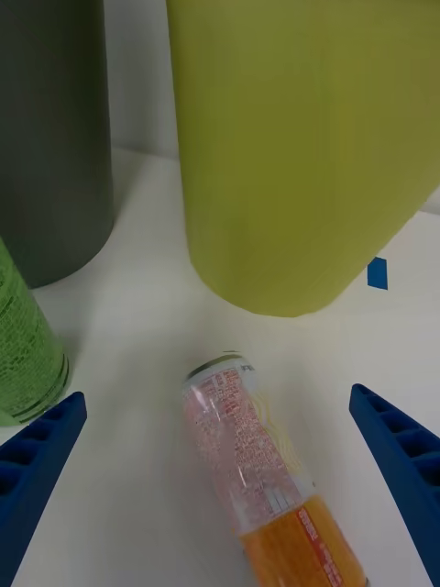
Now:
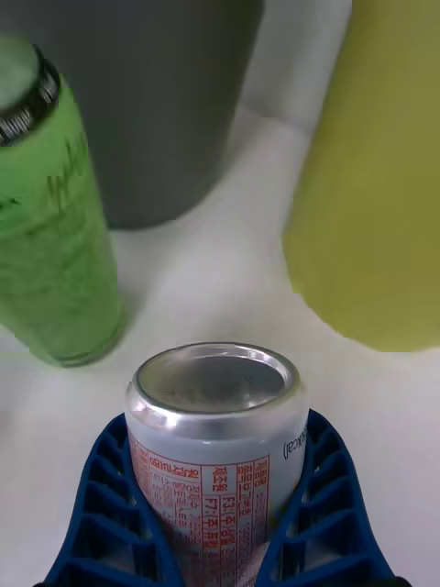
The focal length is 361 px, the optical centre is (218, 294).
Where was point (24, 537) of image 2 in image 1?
out of view
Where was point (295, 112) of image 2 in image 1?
[165, 144]
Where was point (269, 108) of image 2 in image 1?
[142, 147]
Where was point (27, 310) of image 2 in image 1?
out of view
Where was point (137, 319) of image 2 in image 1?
[79, 359]
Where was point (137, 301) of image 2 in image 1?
[74, 343]
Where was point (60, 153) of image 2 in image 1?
out of view
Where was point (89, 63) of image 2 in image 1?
out of view
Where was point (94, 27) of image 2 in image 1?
out of view
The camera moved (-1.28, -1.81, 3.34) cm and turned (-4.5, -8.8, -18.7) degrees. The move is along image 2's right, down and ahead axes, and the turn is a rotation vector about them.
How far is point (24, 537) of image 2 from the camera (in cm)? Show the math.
Same point in image 1: out of view, so can't triangulate
Depth ≈ 17.6 cm
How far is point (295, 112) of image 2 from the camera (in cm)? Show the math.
Same point in image 1: (165, 144)
Lens distortion: small
Without the rotation = (165, 144) rotated by (4.5, 8.8, 18.7) degrees = (276, 110)
Parallax in x = 276 - 295 = -19 px
Pixels from centre = 276 - 218 = 58 px
Depth = (focal length · move right - pixels from centre · move ahead) / parallax = (361 · (-1.28) - 58 · 3.34) / (-19) = (-462.08 - 193.72) / (-19) = -655.8 / (-19) = 34.5 cm
